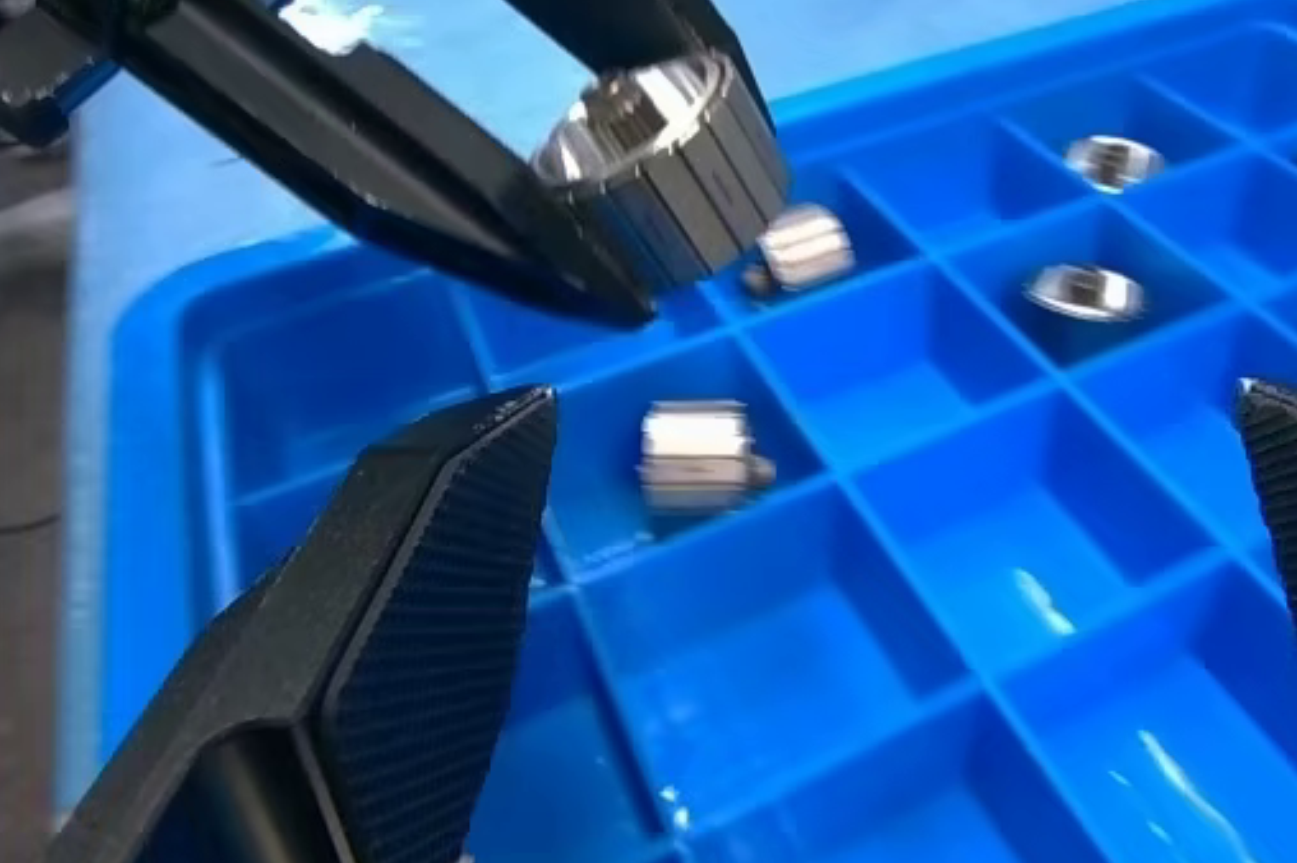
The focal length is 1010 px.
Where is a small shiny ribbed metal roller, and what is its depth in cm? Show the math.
Position in the image: (670, 162)
Endpoints: (598, 81), (755, 242)
Apparent size = √((755 - 598)² + (242 - 81)²) = 225 px
True size ≈ 3.3 cm
Distance = focal length × true size / apparent size = 1010 × 3.3 / 225 = 14.8 cm
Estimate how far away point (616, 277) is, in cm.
14.2
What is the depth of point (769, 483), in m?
0.224
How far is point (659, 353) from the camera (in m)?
0.227
